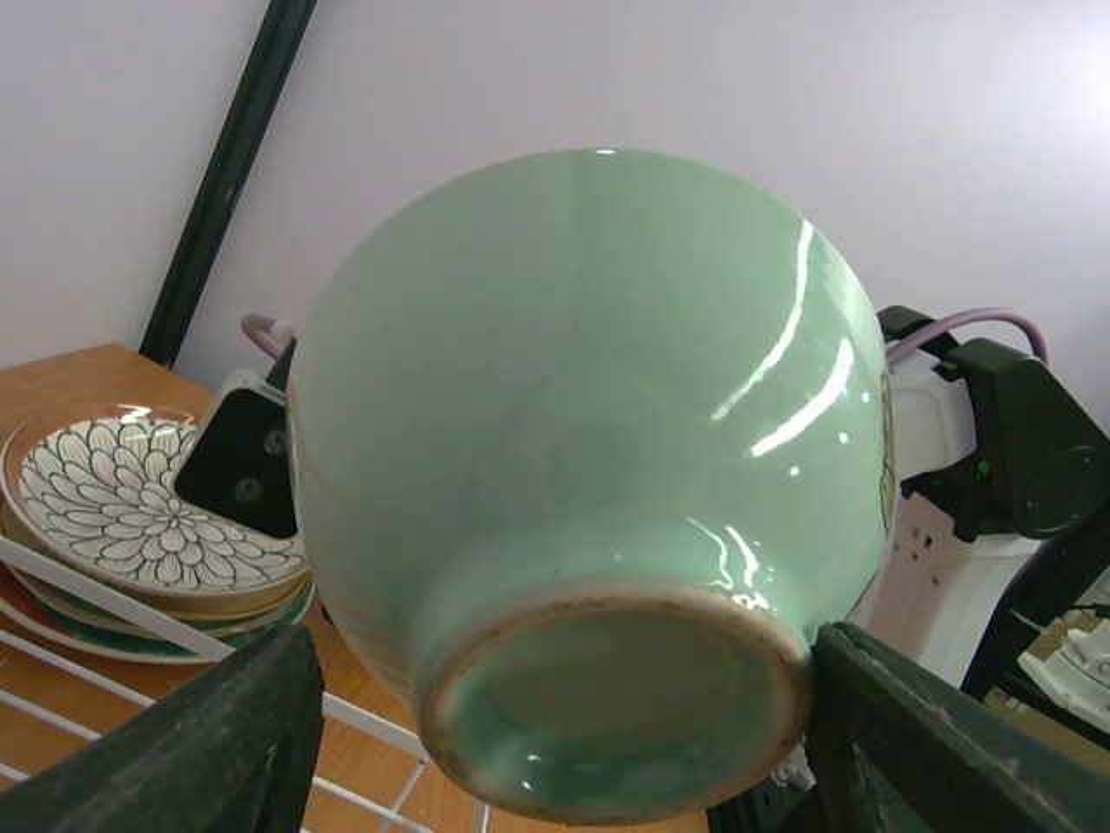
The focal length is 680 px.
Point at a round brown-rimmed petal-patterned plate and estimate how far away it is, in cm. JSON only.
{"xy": [91, 472], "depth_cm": 46.1}
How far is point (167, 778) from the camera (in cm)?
6.1
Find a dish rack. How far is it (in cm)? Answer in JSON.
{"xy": [403, 736], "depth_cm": 31.0}
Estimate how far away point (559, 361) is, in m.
0.09
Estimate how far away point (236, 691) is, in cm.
7.3
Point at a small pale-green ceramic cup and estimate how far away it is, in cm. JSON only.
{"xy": [587, 400], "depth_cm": 8.5}
